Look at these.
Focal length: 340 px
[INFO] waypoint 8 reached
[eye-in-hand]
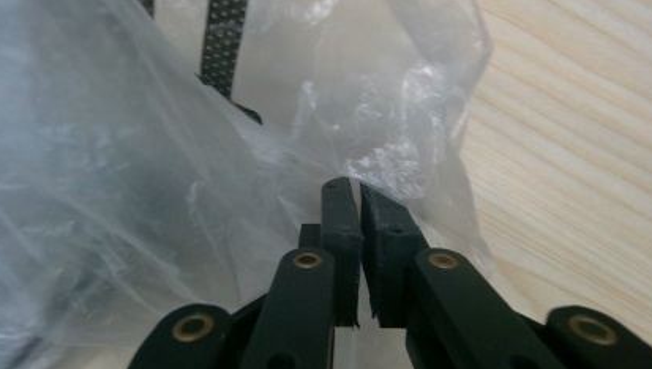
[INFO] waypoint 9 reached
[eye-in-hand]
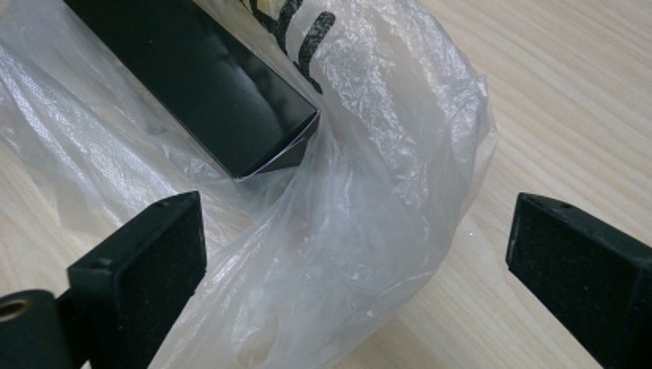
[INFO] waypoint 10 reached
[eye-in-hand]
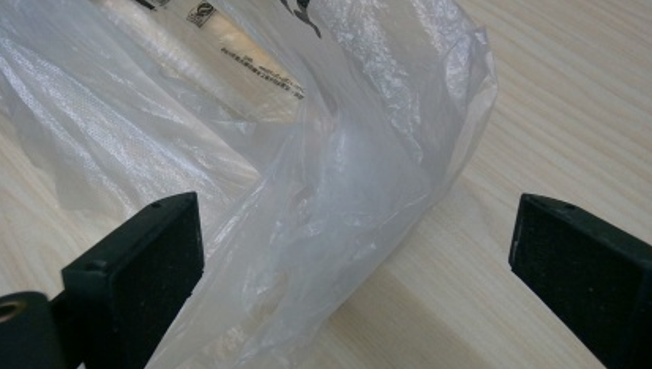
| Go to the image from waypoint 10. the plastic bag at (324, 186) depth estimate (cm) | 19.5 |
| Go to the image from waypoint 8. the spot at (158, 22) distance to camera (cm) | 11.0 |
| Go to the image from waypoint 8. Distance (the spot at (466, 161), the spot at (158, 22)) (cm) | 11.0 |
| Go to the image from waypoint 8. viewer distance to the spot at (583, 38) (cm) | 13.2 |
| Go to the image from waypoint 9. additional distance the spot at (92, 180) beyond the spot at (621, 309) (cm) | 14.5 |
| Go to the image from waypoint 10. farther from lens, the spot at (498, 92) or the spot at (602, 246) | spot at (498, 92) |
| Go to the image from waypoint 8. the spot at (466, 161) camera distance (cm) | 11.5 |
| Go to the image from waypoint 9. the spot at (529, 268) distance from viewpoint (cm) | 8.7 |
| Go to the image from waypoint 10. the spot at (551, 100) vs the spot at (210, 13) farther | spot at (210, 13) |
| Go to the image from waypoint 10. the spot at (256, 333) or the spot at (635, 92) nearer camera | spot at (256, 333) |
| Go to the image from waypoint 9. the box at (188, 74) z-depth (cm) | 17.7 |
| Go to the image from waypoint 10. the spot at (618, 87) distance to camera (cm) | 21.2 |
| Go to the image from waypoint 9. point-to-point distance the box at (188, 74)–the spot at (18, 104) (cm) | 14.4 |
